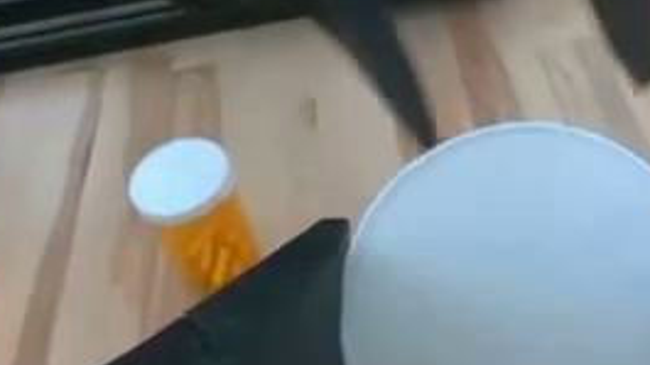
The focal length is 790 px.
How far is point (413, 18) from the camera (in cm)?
52.8
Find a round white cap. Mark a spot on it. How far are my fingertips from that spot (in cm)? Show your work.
Where the fingertips would meet: pixel (517, 246), depth: about 10.9 cm
Round white cap: pixel (182, 182), depth: about 34.9 cm
Forward = object depth - fingertip depth = 34.9 - 10.9 = 24.0 cm
Right of the fingertips: about -12.5 cm
Down from the fingertips: about 1.3 cm
Straight-line distance = sqrt(forward^2 + right^2 + down^2) = sqrt(24.0^2 + (-12.5)^2 + 1.3^2) = 27.1 cm
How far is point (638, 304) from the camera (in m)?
0.091
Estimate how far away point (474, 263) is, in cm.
9.4
